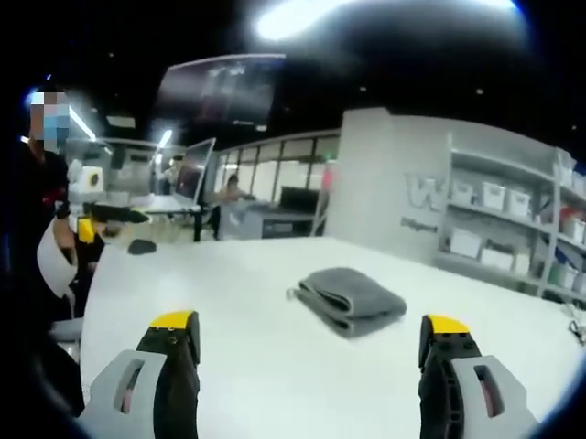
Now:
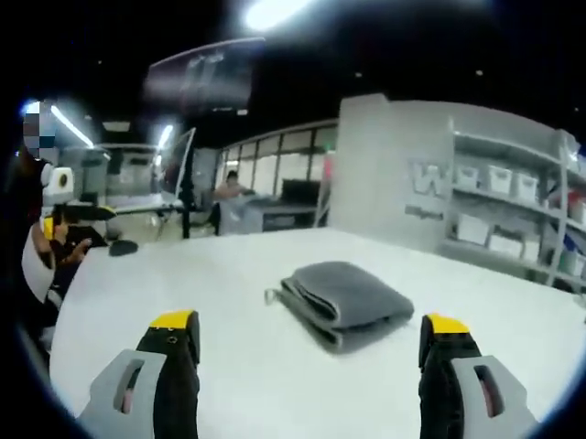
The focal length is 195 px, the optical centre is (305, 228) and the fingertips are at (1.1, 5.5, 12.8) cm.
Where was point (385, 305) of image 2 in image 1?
[384, 301]
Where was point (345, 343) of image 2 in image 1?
[356, 328]
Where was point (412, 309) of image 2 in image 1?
[405, 306]
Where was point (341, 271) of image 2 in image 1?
[351, 275]
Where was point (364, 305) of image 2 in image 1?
[369, 300]
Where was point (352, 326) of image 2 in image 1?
[361, 316]
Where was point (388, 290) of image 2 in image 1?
[386, 291]
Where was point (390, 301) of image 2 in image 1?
[387, 298]
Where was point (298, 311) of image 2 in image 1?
[315, 306]
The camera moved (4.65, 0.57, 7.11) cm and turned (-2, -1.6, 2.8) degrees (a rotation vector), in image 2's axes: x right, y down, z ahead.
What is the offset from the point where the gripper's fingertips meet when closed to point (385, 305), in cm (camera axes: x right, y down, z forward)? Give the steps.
Match in image 1: (384, 301)
Lens distortion: too large to triangulate
Depth by eye ≈ 24.5 cm
Right of the camera ≈ 11.4 cm
Down from the camera ≈ 11.0 cm
From the fingertips = (right, down, depth) − fingertips = (11.4, 11.0, 24.5) − (1.1, 5.5, 12.8) = (10.3, 5.5, 11.7) cm
Would closing now pinch that exact spot? no
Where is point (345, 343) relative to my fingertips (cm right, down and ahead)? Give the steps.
Match in image 1: (356, 328)
Lens distortion: too large to triangulate
Depth by eye ≈ 23.1 cm
Right of the camera ≈ 5.5 cm
Down from the camera ≈ 16.0 cm
From the fingertips = (right, down, depth) − fingertips = (5.5, 16.0, 23.1) − (1.1, 5.5, 12.8) = (4.4, 10.5, 10.3) cm
Would closing now pinch that exact spot? no
